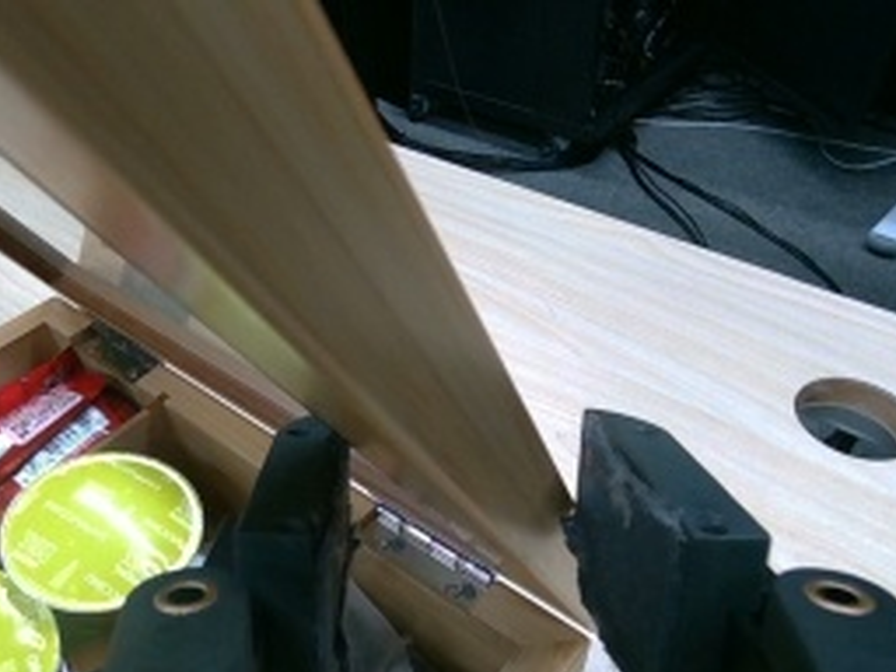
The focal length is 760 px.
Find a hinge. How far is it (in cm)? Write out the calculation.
Pixel: (453, 572)
Edges: (372, 525), (480, 590)
Span in the image = √((480 − 372)² + (590 − 525)²) = 126 px
Actual span ≈ 3.4 cm
Depth = focal length × actual span ÷ span in the image = 760 × 3.4 ÷ 126 = 20.5 cm
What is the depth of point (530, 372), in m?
0.356
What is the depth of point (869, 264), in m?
1.456
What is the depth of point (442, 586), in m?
0.193
